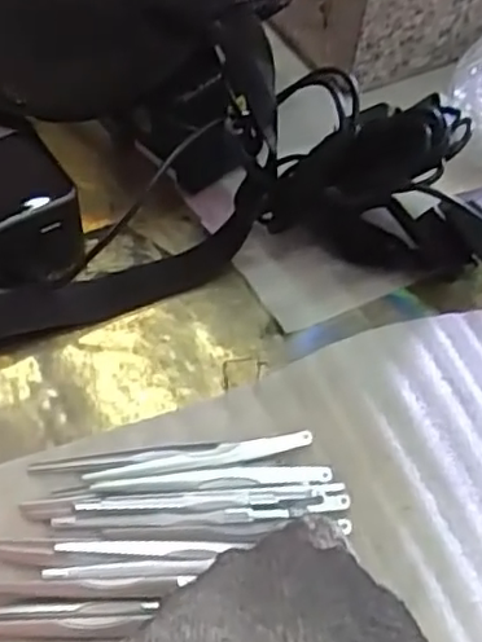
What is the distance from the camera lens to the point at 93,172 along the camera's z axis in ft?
1.50

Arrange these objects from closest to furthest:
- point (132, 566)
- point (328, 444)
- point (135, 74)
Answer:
point (132, 566) < point (328, 444) < point (135, 74)

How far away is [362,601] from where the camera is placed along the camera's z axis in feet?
0.87

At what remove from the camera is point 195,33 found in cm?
38.1

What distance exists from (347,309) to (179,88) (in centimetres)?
14.2

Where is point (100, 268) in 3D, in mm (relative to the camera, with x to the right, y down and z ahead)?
(-76, -28, 421)

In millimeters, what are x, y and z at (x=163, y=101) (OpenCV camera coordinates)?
(-40, -112, 398)

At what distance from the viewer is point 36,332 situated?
0.38m

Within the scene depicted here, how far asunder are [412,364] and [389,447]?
44 mm

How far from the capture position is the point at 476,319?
15.92 inches

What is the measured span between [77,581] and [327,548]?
0.10m

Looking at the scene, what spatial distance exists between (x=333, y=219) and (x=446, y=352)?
0.10m

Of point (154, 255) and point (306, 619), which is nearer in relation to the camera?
point (306, 619)

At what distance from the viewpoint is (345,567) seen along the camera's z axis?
0.27 meters

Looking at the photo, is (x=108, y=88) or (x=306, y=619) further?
(x=108, y=88)

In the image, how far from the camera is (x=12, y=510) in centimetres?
33.3

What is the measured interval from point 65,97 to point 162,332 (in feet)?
0.43

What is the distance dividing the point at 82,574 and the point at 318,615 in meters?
0.10

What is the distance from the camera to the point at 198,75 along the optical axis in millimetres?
393

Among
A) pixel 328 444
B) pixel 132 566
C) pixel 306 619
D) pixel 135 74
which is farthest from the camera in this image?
pixel 135 74

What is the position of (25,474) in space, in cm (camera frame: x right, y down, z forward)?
(-9.6, 6.9, 34.4)

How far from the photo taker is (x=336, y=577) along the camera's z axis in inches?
10.62

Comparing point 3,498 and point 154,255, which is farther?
point 154,255
